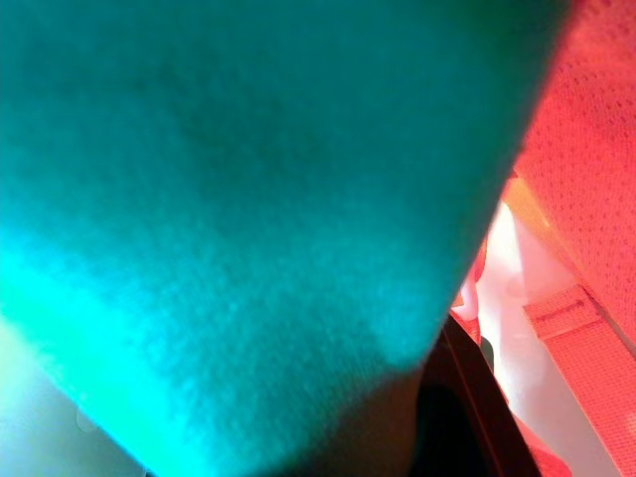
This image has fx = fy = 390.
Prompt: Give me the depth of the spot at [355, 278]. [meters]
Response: about 0.055 metres

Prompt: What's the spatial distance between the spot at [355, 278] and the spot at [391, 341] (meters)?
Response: about 0.012 metres

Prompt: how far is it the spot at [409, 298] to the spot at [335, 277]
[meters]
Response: about 0.013 metres

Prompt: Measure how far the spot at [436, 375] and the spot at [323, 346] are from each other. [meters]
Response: about 0.021 metres

